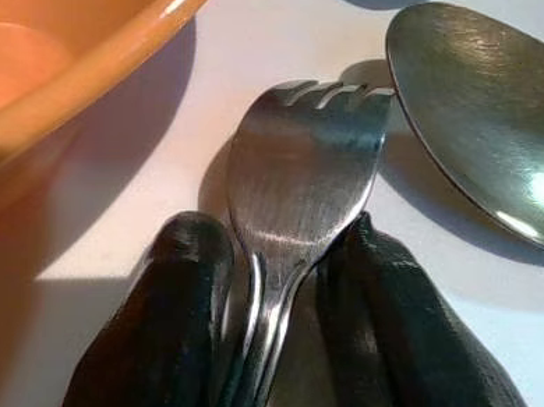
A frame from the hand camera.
1. 0.08m — is the spot at <219, 92> closer than that to the camera? Write 1 for yes and 0 for no.
0
2. What distance separates the fork at <297, 176> from the camera?
about 0.104m
3. Let me check the distance from the fork at <297, 176> to the spot at <180, 350>.
about 0.048m
4. quick q: the spot at <25, 213> farther from cam than the spot at <180, 350>? Write 1 for yes and 0 for no.
1
5. What's the depth of the spot at <366, 290> in this frame?
about 0.080m
6. Camera distance of the spot at <357, 21>?
about 0.157m
7. Give me the range from the camera to the spot at <442, 127>.
about 0.116m
